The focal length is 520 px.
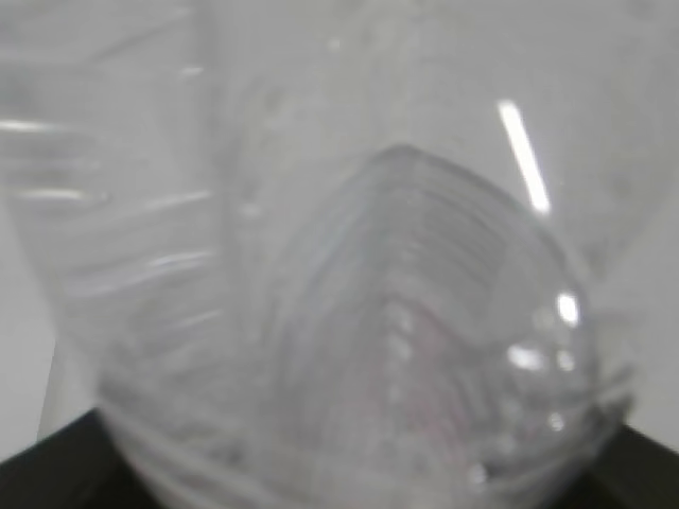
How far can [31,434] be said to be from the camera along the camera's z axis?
1.463 feet

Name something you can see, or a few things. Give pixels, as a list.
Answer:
- bottle (403, 317)
